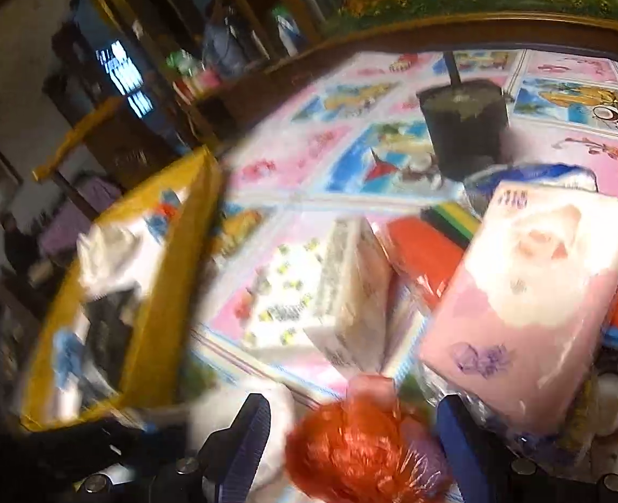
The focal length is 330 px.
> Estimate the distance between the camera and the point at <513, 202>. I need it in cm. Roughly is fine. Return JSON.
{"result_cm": 10}
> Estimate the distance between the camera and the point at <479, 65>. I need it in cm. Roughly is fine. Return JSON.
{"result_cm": 39}
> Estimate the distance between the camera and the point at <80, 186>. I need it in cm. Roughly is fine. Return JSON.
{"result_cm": 306}
